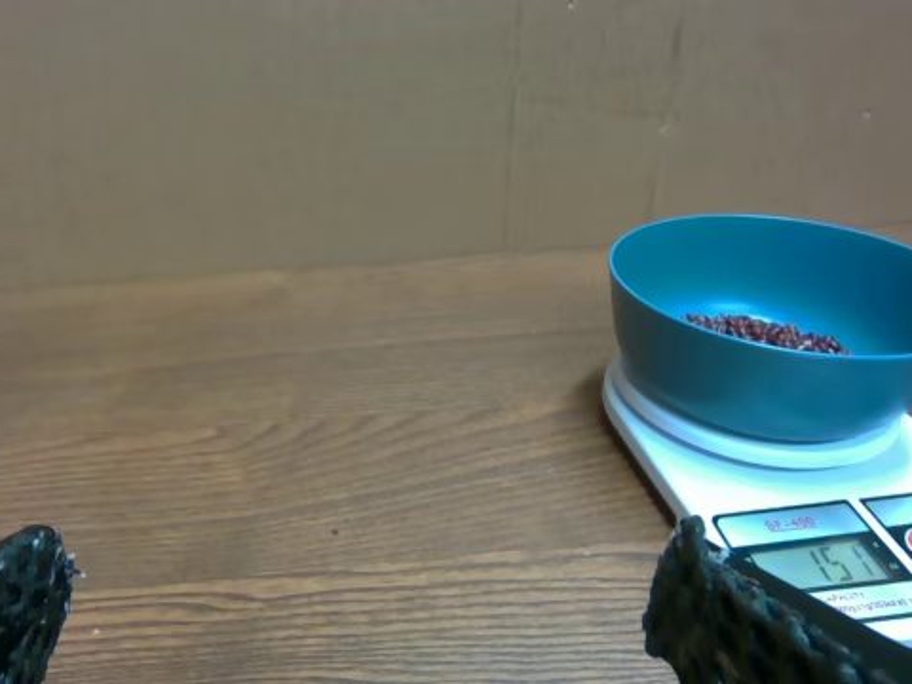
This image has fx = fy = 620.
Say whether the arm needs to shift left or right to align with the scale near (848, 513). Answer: Right
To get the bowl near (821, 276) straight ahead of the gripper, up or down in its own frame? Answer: Down
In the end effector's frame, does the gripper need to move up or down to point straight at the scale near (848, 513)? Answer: Down
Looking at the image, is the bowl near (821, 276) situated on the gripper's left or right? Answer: Right
